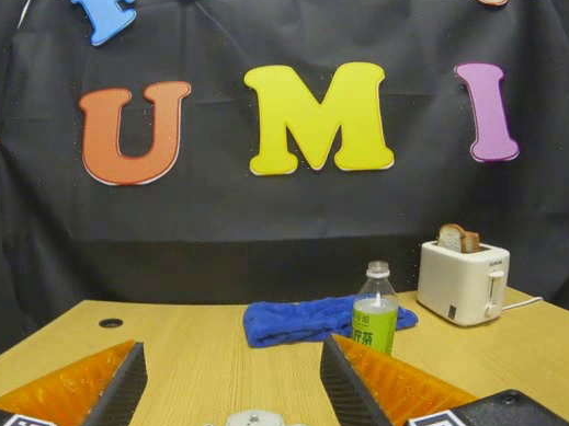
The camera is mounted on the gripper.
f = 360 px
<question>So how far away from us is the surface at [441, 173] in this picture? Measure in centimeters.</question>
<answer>about 79.0 cm</answer>
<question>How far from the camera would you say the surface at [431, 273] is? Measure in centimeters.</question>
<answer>about 70.2 cm</answer>
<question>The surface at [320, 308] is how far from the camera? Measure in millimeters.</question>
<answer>about 694 mm</answer>
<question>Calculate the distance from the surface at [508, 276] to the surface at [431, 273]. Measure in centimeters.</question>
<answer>about 30.4 cm</answer>
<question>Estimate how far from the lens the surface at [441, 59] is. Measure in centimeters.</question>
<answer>about 77.4 cm</answer>
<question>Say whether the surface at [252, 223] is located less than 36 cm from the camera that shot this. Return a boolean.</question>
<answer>false</answer>
